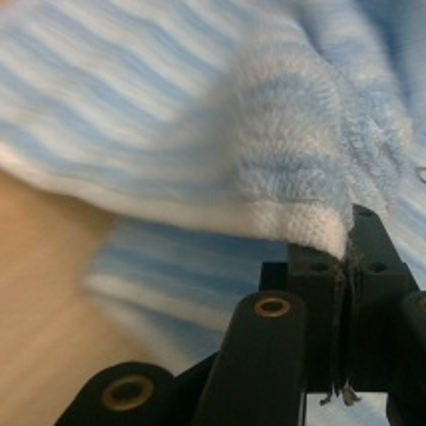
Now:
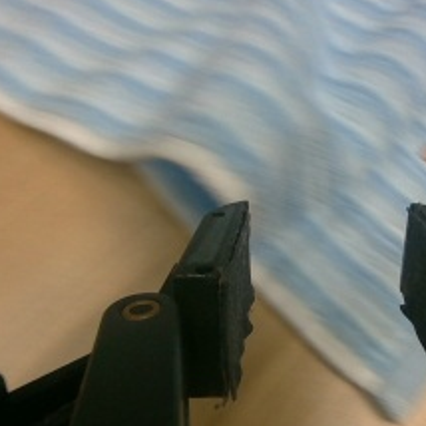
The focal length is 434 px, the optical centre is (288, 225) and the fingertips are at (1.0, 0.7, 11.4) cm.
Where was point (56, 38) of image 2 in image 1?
[91, 103]
